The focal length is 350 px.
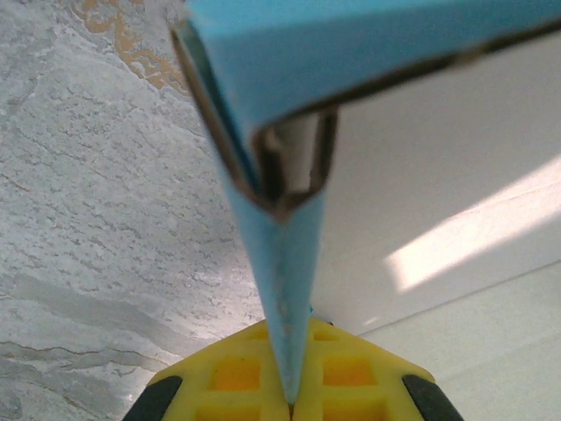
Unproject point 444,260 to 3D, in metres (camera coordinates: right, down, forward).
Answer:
(0.069, 0.021, 0.147)

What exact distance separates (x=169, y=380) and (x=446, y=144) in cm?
12.3

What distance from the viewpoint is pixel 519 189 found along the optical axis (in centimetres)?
14.3

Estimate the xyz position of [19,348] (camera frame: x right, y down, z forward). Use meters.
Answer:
(-0.110, 0.057, 0.142)

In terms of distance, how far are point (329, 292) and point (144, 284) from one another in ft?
0.251

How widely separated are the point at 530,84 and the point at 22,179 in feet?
0.639

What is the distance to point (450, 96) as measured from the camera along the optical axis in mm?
127

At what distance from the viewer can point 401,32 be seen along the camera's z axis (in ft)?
0.402

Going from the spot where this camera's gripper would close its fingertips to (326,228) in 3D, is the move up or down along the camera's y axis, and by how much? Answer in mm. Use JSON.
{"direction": "up", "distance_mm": 28}

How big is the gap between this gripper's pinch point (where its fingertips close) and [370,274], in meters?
0.063

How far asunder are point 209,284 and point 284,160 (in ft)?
0.198

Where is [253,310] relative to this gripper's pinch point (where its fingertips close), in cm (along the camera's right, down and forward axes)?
(-1.5, 0.8, 5.4)

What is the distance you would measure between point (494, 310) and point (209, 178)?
5.56 inches

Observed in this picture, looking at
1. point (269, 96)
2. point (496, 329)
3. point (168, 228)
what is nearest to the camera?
point (269, 96)

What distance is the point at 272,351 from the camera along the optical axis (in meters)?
0.072

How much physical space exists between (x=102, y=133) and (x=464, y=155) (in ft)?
0.452

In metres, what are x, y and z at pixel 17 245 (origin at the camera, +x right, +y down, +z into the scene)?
(-0.103, 0.013, 0.132)

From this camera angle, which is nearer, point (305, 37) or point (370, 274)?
point (305, 37)

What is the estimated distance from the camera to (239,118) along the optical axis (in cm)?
11.0

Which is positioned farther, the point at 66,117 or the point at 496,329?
the point at 496,329

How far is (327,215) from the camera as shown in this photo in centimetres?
13.5

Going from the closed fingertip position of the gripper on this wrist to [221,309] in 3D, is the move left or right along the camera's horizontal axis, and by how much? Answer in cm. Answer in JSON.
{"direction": "left", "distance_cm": 2.8}

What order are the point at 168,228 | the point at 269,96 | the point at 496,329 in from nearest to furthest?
the point at 269,96
the point at 168,228
the point at 496,329

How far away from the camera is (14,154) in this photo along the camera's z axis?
124mm

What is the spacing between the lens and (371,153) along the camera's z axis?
0.426 feet

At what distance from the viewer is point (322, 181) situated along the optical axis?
13.1cm
